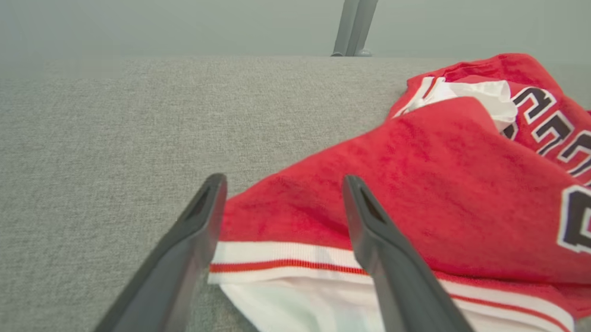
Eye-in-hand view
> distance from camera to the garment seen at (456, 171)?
5.2 inches
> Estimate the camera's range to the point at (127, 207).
5.8 inches
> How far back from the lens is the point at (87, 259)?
5.0 inches
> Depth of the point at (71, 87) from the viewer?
8.8 inches
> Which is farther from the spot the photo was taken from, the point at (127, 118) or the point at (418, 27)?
the point at (418, 27)
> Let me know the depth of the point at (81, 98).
8.3 inches
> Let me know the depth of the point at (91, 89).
8.8 inches
